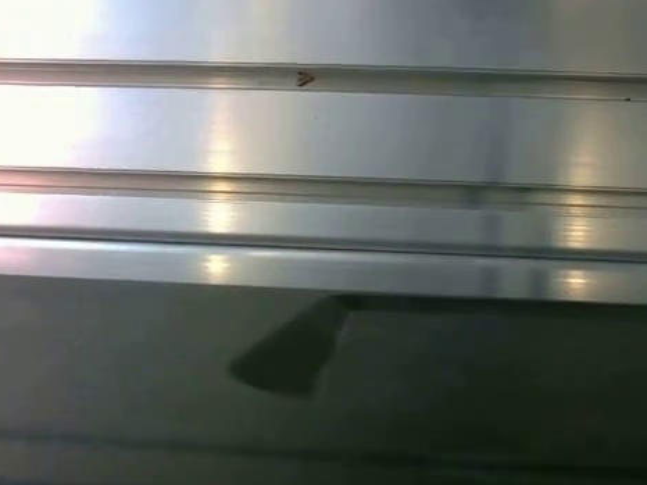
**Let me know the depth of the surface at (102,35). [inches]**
8.1 inches

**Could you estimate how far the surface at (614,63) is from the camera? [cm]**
19.3 centimeters

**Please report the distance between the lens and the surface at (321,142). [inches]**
8.4 inches

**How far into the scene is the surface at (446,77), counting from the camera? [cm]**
20.1 centimeters

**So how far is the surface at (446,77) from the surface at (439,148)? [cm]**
2.6 centimeters

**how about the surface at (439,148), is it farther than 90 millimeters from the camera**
Yes

